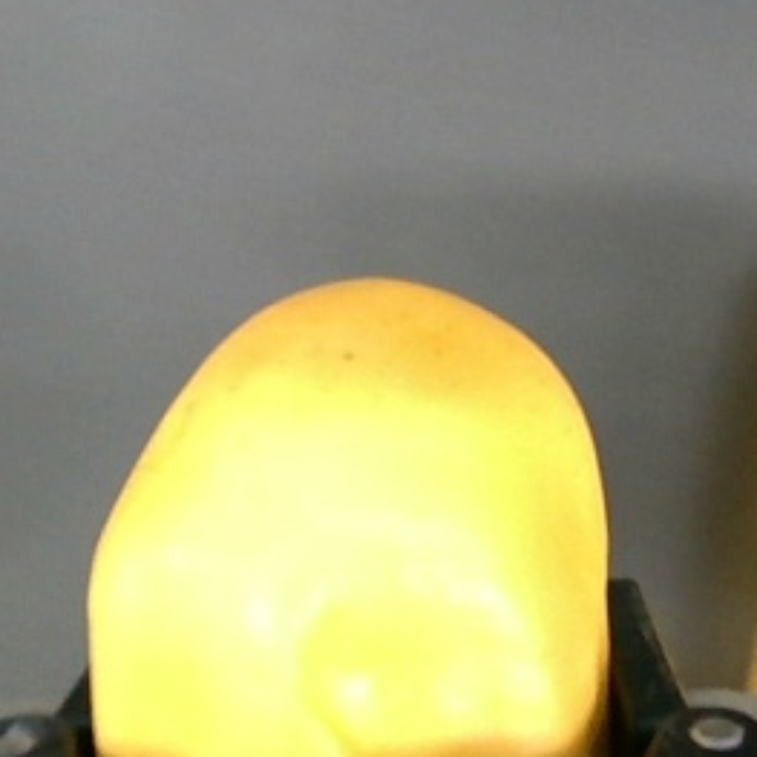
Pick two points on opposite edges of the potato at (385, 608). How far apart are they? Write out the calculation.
Real size: about 5.5 cm
Edges: (87, 608), (605, 608)
Size in pixels = 605 - 87 = 518 px
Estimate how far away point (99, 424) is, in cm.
33.6
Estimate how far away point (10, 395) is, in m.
0.332
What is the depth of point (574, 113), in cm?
32.2
